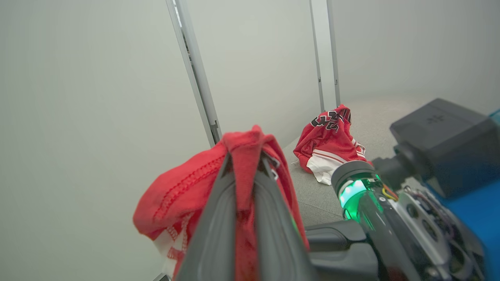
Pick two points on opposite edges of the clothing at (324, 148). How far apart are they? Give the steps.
Physical size ≈ 15.0 cm
Edges: (300, 165), (349, 133)
Size in the image = sqrt((349 - 300)^2 + (165 - 133)^2) = 59 px
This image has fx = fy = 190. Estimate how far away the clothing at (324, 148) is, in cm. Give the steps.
Depth = focal length * physical size / size in the image = 190 * 15.0 / 59 = 48.3 cm
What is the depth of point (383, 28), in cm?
101.4
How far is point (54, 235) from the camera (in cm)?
44.8
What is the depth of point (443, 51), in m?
0.87
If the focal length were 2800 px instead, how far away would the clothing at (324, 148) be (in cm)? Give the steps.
Depth = focal length * physical size / size in the image = 2800 * 15.0 / 59 = 711.9 cm
